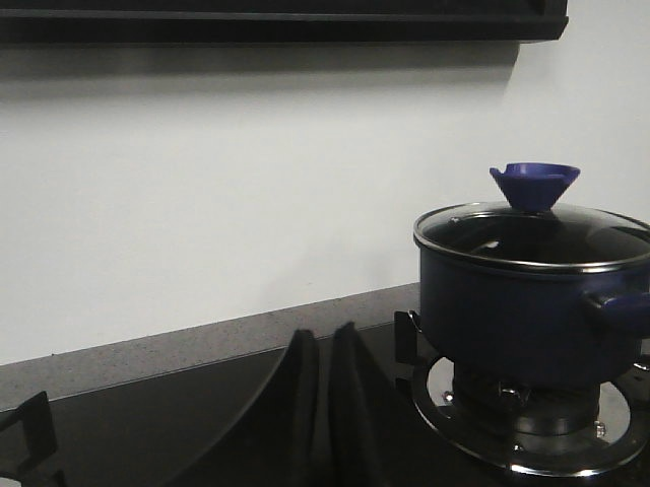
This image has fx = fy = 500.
How far from the camera would you say pixel (634, 315) is? Tell me briefly.
Measured from the camera, pixel (634, 315) is 27.7 centimeters away.
i need the depth for pixel (399, 295)
Tell me briefly.
Relative to the camera, pixel (399, 295) sits at a depth of 64.5 centimeters.
Please report the distance between the lens and pixel (200, 204). Tell me briefly.
In this image, the depth of pixel (200, 204) is roughly 56.3 centimeters.
From this vantage point, how far off is pixel (449, 186)? Tell me briefly.
The camera is separated from pixel (449, 186) by 66.9 centimeters.
Depth to pixel (84, 275), please. Tell me briefly.
Pixel (84, 275) appears at a camera distance of 53.9 centimeters.
How much distance separates the camera from pixel (96, 305)? Tell me briefly.
In camera coordinates, pixel (96, 305) has a depth of 55.2 centimeters.
Say the depth of pixel (287, 20). Tell me briefly.
The depth of pixel (287, 20) is 48.9 centimeters.
